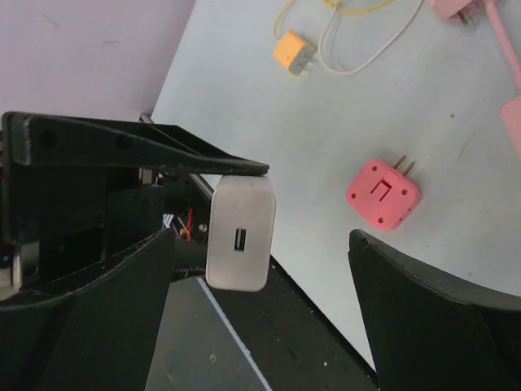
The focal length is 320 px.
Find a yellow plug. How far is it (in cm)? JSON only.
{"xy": [294, 52], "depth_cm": 40.8}
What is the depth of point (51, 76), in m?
0.612
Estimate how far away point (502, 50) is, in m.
0.274
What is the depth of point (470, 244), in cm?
27.3
